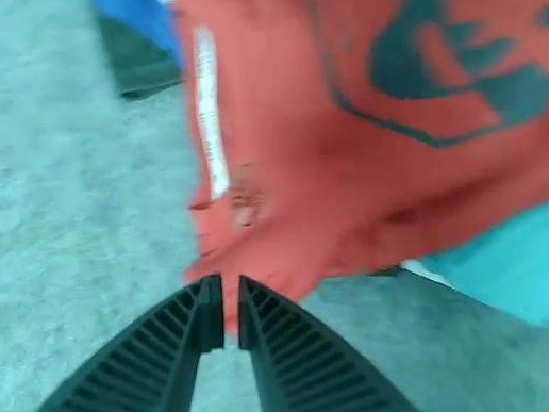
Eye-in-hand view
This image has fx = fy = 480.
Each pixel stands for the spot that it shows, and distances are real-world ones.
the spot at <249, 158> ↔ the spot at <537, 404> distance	20 centimeters
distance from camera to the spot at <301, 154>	22 centimeters
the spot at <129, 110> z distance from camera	29 centimeters
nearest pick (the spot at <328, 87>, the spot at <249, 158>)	The spot at <328, 87>
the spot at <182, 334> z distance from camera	11 centimeters
